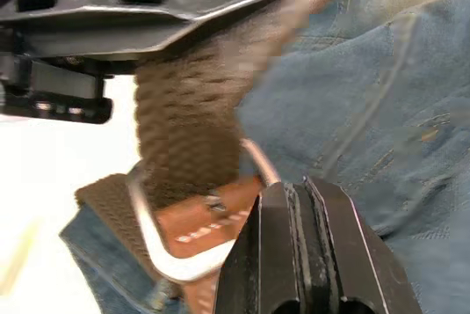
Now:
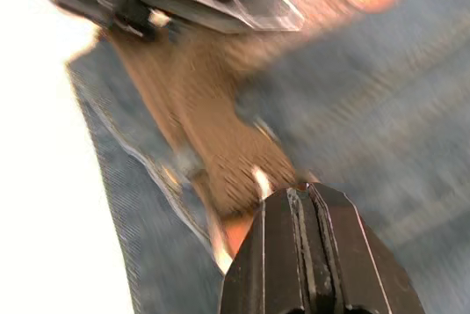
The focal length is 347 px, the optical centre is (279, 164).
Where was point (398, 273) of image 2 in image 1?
on the gripper
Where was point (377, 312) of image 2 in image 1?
on the gripper
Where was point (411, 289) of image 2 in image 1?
on the gripper
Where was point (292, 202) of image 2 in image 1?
on the gripper
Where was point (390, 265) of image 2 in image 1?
on the gripper
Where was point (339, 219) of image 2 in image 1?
on the gripper
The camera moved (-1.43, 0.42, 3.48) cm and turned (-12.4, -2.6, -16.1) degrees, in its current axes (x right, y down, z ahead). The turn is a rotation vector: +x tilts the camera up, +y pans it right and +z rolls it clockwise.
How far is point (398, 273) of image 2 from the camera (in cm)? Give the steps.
Same point in image 1: it moves with the camera, so can't triangulate
Depth by eye ≈ 6.0 cm
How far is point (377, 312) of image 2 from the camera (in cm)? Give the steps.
Same point in image 1: it moves with the camera, so can't triangulate
Depth by eye ≈ 5.4 cm
